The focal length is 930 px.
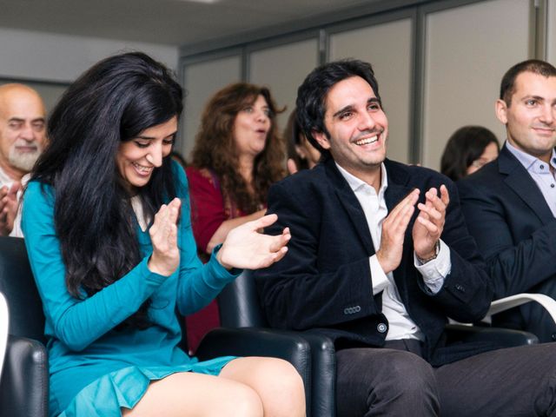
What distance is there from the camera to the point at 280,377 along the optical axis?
2.16 meters

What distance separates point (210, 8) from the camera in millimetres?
7840

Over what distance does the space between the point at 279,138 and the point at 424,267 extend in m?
2.04

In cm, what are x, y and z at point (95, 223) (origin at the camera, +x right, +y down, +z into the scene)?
(-45, 4, 229)

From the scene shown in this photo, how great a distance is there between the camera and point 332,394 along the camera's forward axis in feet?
7.97

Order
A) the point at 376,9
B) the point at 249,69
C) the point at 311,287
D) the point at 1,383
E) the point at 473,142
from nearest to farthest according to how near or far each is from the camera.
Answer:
the point at 1,383 < the point at 311,287 < the point at 473,142 < the point at 376,9 < the point at 249,69

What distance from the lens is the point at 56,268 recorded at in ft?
7.36

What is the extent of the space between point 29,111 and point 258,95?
1.15 metres

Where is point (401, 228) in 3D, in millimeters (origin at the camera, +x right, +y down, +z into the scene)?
(333, 55, 2486)

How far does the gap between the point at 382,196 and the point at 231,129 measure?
169cm

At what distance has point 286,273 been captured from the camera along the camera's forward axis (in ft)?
8.84

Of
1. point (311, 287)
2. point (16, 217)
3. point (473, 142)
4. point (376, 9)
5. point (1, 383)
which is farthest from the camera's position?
point (376, 9)

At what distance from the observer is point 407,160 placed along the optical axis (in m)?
7.16

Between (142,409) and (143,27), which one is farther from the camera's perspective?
(143,27)

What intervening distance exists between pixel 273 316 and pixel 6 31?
280 inches

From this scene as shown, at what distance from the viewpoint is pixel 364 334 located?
2639 mm

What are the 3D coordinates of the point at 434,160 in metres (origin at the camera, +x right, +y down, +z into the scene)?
(1.17, -0.36, 6.93)

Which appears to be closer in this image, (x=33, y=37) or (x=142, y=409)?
(x=142, y=409)

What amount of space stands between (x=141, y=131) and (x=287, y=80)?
6.02 meters

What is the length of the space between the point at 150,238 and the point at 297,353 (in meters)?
0.47

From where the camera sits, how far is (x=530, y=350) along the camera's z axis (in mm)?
2582

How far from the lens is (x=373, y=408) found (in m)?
2.34

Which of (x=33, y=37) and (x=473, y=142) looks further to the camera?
(x=33, y=37)
